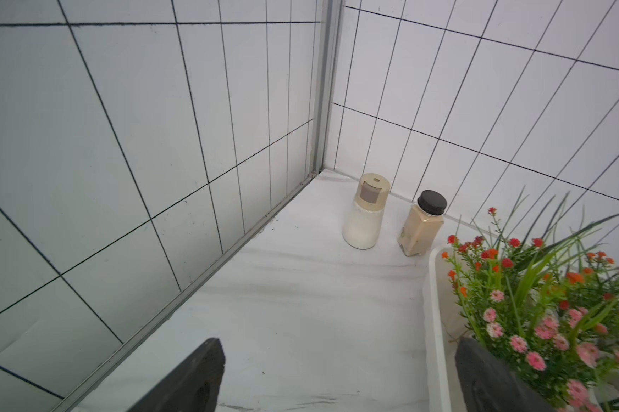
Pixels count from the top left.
### Quick one: depth of the potted gypsophila? Round it.
Approx. 20 centimetres

### Is the potted gypsophila positioned to the left or right of the gripper in this frame?
Right

